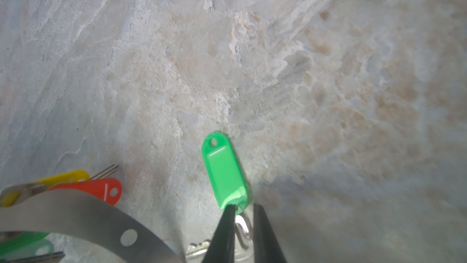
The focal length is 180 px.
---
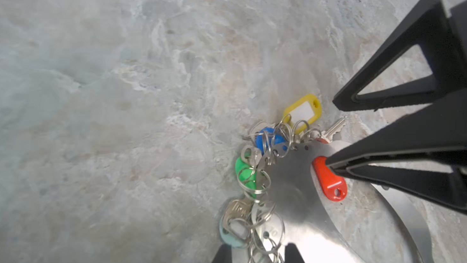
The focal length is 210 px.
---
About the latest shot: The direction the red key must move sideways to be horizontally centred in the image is left.
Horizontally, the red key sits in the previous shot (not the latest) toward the left.
